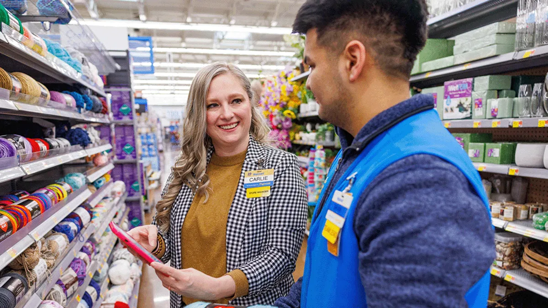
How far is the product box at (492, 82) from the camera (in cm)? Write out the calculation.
Edge pixels: (473, 83), (511, 81)
Actual size ≈ 29.2 cm
Apparent size = sqrt((511 - 473)^2 + (83 - 81)^2) = 38 px
Focal length ≈ 330 px
Distance from the camera = focal length * actual size / apparent size = 330 * 29.2 / 38 = 253.6 cm
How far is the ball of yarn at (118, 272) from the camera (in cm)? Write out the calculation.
Edge pixels: (120, 258), (120, 284)
Actual size ≈ 25.7 cm
Apparent size = 284 - 258 = 26 px
Distance from the camera = focal length * actual size / apparent size = 330 * 25.7 / 26 = 326.2 cm
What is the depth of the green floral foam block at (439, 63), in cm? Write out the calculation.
Edge pixels: (421, 68), (453, 60)
Actual size ≈ 29.6 cm
Apparent size = sqrt((453 - 421)^2 + (68 - 60)^2) = 33 px
Distance from the camera = focal length * actual size / apparent size = 330 * 29.6 / 33 = 296.0 cm
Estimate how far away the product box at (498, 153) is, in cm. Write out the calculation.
Edge pixels: (484, 153), (514, 153)
Actual size ≈ 23.6 cm
Apparent size = 514 - 484 = 30 px
Distance from the camera = focal length * actual size / apparent size = 330 * 23.6 / 30 = 259.6 cm
